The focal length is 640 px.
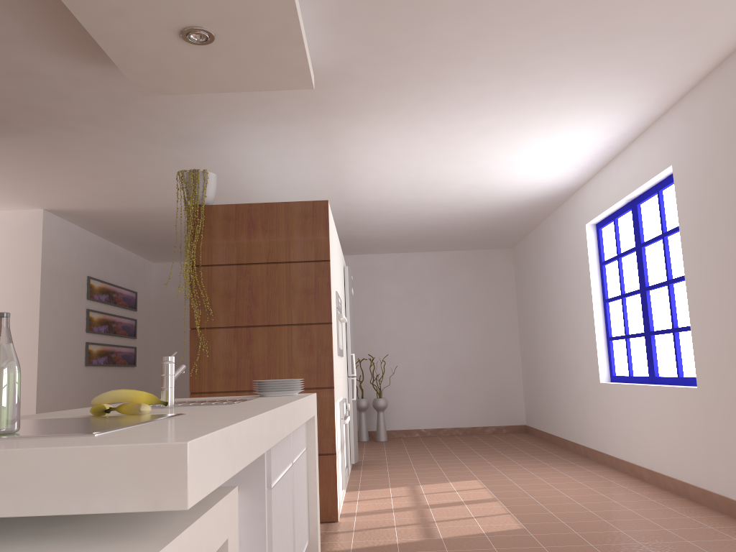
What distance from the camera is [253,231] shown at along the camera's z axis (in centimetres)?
410

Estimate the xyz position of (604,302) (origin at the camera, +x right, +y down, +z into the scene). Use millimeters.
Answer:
(2121, 241, 5708)

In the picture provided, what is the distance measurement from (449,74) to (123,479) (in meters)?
3.04

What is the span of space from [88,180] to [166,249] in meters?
2.92

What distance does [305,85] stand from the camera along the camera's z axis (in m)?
3.28

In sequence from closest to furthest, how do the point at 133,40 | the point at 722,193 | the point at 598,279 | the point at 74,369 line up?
the point at 133,40 < the point at 722,193 < the point at 598,279 < the point at 74,369

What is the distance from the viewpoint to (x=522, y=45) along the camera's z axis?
3240 mm

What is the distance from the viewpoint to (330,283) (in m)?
4.06

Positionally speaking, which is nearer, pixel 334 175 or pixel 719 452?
pixel 719 452

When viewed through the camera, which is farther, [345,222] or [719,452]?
[345,222]

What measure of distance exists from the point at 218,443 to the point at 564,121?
3.75 metres

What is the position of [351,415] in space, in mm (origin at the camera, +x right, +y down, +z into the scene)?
(-156, 1292, 5889)

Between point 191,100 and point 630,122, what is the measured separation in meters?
2.89

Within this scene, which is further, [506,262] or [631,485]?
[506,262]

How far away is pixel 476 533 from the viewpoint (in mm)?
3450

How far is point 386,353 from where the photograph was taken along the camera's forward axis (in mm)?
8667

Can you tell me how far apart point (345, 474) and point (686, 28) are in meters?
3.37

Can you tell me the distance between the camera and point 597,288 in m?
5.76

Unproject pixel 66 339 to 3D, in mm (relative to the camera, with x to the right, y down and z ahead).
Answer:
(-2963, 625, 6263)

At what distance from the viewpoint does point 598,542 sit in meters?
3.19

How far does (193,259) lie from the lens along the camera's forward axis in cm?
400

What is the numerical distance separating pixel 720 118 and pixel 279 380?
2.81 m

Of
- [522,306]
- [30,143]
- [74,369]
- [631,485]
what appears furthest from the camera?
[522,306]
